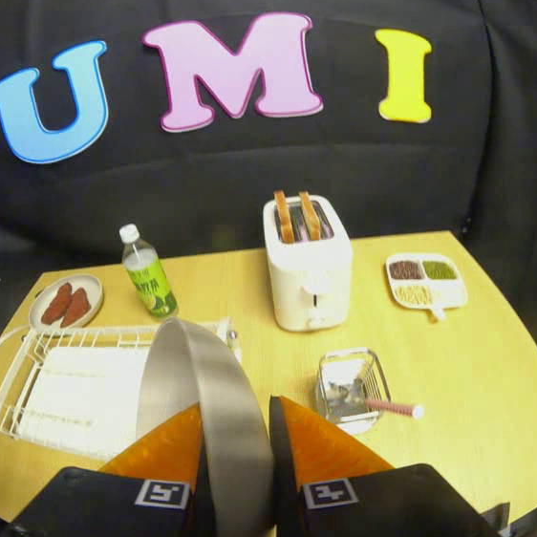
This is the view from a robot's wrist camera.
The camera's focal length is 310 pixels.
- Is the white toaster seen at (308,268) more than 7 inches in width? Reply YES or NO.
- NO
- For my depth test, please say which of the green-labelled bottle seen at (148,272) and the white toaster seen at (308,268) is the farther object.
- The green-labelled bottle
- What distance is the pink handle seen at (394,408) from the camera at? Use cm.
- 26.6 centimeters
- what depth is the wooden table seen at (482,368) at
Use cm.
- 35.8 centimeters
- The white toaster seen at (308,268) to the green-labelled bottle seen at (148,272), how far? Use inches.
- 9.7 inches
